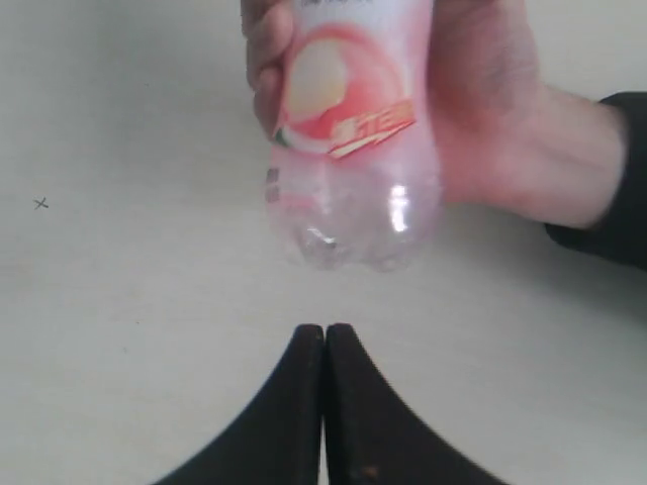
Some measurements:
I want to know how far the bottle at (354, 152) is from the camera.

16 cm from the camera.

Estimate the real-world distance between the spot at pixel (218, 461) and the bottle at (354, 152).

It's about 11 cm.

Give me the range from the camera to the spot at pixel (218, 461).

Around 7 cm.

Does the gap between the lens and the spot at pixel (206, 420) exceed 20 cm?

yes

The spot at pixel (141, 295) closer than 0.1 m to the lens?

no

